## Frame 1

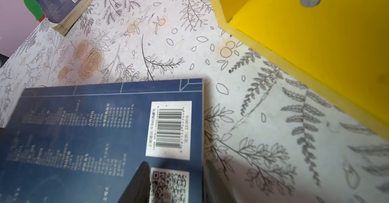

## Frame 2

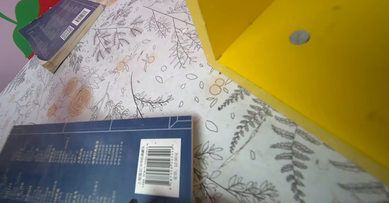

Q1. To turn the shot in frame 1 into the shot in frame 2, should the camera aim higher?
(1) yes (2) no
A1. (1) yes

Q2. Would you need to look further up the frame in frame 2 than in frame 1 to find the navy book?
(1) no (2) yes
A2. (1) no

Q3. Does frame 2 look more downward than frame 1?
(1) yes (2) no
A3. (2) no

